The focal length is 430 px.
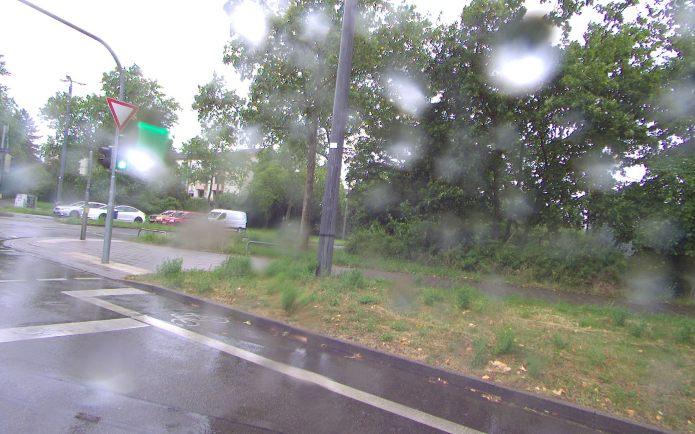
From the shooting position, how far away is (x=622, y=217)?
13.7 meters

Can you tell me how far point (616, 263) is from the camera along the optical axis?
13285mm

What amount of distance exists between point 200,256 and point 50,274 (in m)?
5.96

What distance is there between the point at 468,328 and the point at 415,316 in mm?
879

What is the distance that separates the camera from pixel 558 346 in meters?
6.07

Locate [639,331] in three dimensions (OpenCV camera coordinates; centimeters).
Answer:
(451, 170, 666)

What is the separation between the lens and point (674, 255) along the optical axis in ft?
42.9

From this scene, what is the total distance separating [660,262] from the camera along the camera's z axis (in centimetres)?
1342

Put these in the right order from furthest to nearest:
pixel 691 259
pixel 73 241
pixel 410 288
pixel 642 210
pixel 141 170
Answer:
pixel 141 170 > pixel 73 241 > pixel 642 210 > pixel 691 259 > pixel 410 288

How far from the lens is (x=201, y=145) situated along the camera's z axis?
51446 millimetres

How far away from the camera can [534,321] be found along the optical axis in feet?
23.9

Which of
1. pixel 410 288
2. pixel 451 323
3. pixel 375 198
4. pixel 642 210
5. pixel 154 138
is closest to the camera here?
pixel 451 323

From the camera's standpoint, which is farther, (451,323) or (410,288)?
(410,288)

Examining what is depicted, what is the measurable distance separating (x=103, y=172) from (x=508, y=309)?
207 feet

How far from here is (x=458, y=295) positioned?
7952 millimetres

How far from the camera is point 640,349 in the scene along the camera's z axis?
6085 mm

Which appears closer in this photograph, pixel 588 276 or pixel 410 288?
pixel 410 288

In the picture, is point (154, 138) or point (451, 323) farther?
point (154, 138)

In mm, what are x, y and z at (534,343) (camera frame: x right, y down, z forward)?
(2630, 1721, 6052)

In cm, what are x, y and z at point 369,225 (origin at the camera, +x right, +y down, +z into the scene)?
(152, 59, 3002)

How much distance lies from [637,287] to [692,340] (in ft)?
24.0

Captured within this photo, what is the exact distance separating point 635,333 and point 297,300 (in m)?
5.33

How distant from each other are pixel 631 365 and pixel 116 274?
9792 millimetres
